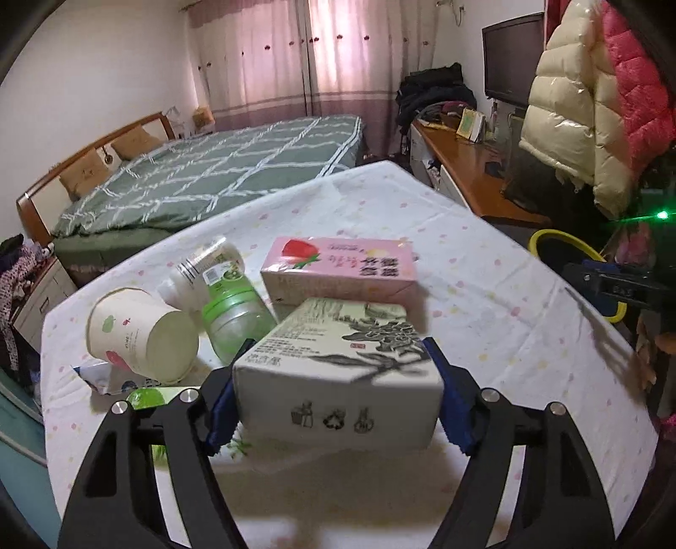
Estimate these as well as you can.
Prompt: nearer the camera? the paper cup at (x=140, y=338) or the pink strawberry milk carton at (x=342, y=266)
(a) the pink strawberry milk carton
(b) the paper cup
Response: b

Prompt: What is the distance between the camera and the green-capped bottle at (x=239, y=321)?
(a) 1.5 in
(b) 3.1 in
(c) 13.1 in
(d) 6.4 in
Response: d

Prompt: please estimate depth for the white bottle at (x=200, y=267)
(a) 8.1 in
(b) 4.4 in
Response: a

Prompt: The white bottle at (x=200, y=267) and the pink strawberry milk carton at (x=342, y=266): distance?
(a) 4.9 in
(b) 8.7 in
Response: a

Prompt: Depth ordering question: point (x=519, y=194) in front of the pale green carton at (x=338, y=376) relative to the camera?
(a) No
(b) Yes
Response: a

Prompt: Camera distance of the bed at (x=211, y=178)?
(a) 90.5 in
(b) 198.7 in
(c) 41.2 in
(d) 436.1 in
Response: c

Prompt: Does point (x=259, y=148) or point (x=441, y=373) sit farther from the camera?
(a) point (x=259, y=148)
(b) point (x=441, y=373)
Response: a

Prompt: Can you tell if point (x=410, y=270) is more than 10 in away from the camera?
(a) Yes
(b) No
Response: b

